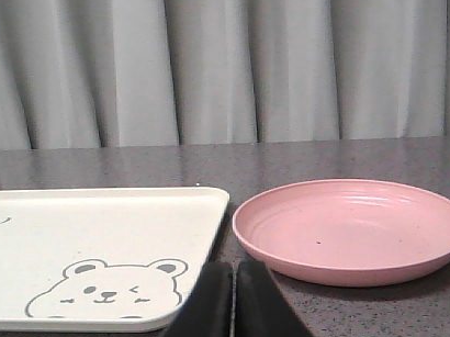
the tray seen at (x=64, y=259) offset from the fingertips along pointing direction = 0.318 m
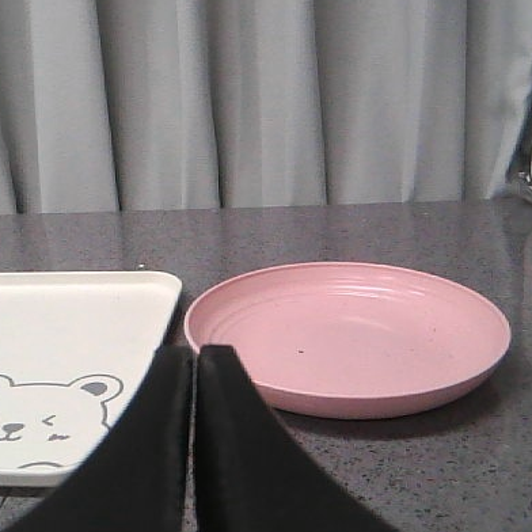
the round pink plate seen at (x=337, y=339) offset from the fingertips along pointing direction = 0.288 m
